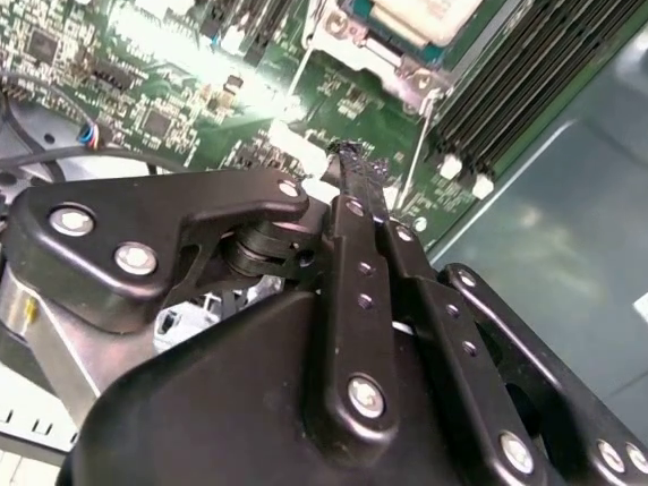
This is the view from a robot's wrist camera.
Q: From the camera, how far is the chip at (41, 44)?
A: The chip at (41, 44) sits about 20.1 centimeters away.
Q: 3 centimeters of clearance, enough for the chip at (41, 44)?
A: yep
